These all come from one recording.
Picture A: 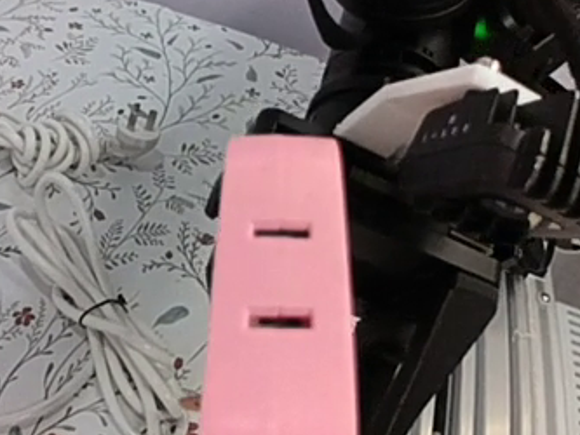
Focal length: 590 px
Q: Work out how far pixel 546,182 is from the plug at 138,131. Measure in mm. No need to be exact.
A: 398
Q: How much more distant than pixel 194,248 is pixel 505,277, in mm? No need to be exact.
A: 66
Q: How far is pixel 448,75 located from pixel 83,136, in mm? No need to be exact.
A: 342
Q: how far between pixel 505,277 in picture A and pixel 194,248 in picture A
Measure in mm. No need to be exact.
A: 262
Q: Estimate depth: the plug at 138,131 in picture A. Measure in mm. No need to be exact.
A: 460
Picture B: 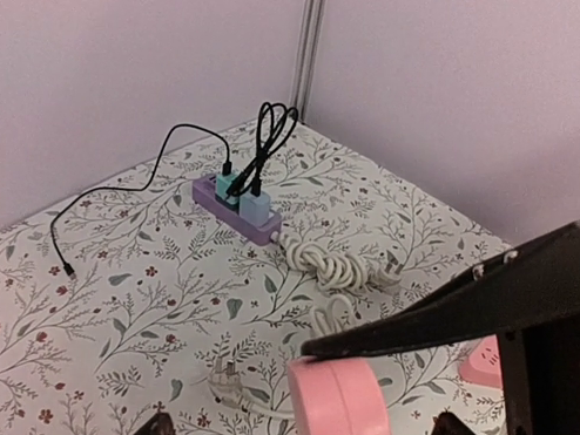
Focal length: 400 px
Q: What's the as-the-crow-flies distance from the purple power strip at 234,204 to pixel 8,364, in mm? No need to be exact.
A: 376
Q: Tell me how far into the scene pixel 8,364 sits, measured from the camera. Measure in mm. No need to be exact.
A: 370
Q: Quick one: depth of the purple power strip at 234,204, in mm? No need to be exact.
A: 578
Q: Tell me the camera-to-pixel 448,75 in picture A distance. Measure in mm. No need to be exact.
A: 136
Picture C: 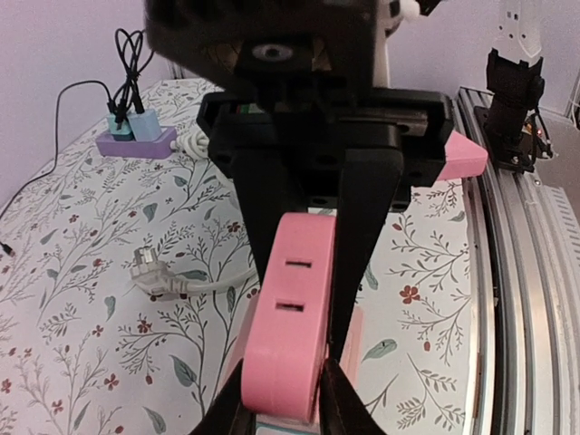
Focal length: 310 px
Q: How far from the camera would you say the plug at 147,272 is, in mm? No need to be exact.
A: 246
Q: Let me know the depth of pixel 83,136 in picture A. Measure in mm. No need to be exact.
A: 418
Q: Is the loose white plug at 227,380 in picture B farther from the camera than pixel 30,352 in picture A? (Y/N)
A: Y.
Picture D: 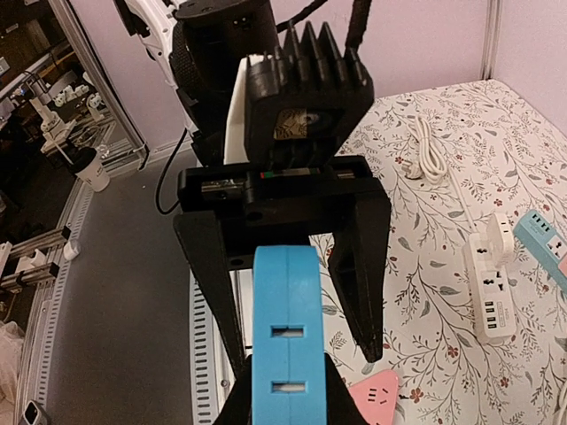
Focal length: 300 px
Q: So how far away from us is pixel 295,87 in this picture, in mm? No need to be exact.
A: 75
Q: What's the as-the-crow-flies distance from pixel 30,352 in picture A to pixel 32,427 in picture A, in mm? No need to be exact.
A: 49
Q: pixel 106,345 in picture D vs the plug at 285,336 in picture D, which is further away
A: pixel 106,345 in picture D
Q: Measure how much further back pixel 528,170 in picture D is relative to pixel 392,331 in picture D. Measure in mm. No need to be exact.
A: 100
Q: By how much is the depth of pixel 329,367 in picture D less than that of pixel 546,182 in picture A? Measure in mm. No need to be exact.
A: 25
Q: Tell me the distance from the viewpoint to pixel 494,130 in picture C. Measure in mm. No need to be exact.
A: 397
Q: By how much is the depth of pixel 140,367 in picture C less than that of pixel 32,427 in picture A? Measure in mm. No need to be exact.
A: 82
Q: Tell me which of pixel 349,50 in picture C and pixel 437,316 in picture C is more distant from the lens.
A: pixel 437,316 in picture C
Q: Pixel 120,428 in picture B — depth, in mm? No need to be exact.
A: 348
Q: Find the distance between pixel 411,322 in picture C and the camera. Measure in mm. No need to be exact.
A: 225
